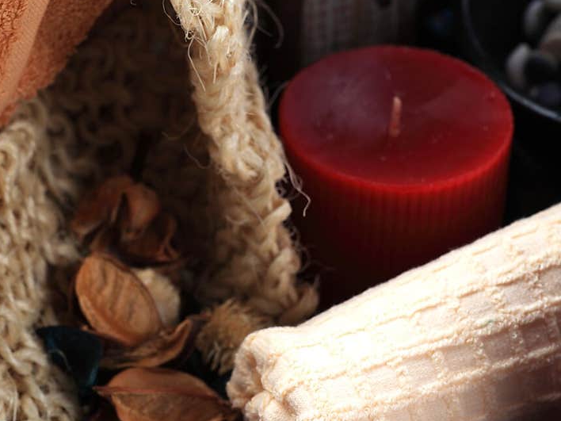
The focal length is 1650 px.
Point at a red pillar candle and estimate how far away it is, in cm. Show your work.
Location: (394, 159)
Edge pixels: (326, 298), (444, 55)
Size in pixels = sqrt((444 - 326)**2 + (298 - 55)**2) = 270 px
Physical size ~ 7.9 cm
Depth = focal length * physical size / size in pixels = 1650 * 7.9 / 270 = 48.3 cm
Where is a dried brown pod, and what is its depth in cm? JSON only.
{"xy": [167, 407], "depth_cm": 45.5}
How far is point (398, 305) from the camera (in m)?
0.426
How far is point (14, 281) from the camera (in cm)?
45.9
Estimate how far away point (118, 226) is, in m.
0.486
